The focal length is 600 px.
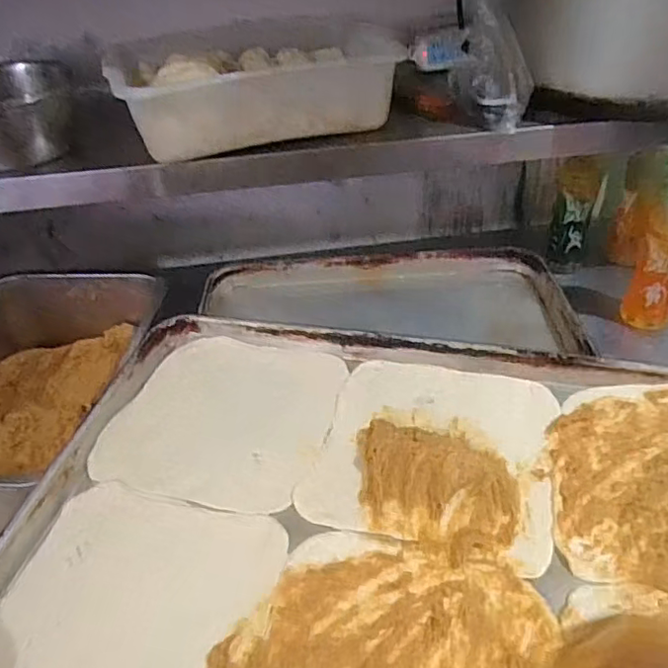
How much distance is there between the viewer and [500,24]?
2.408 feet

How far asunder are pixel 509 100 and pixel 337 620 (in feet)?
2.008

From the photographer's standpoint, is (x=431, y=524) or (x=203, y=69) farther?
(x=203, y=69)

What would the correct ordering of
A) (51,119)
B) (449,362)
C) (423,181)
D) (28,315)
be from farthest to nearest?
1. (423,181)
2. (28,315)
3. (51,119)
4. (449,362)

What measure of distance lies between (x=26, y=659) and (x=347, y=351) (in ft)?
1.153

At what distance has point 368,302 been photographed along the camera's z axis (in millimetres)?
732

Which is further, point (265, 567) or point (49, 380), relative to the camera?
point (49, 380)

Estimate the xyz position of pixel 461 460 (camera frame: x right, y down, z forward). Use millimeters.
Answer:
(100, 99, 467)

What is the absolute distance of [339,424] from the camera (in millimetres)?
525

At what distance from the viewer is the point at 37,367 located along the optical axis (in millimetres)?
840

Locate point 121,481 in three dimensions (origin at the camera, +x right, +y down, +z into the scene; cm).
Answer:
(-17.2, 11.9, 48.3)

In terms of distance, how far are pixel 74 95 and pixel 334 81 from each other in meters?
0.358

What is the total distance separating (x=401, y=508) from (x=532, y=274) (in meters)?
0.396

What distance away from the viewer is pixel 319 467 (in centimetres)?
49.1

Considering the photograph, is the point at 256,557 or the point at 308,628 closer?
the point at 308,628

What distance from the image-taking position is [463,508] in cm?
45.0

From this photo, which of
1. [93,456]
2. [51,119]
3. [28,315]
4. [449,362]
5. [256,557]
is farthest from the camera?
[28,315]

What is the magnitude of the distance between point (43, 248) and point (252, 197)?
14.74 inches

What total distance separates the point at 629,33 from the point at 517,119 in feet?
0.545

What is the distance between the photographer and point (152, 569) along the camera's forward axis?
42.7cm

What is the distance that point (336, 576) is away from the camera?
0.414 meters

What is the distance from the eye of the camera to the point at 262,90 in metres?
0.693

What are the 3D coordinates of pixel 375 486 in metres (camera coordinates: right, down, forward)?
(0.032, 0.118, 0.464)
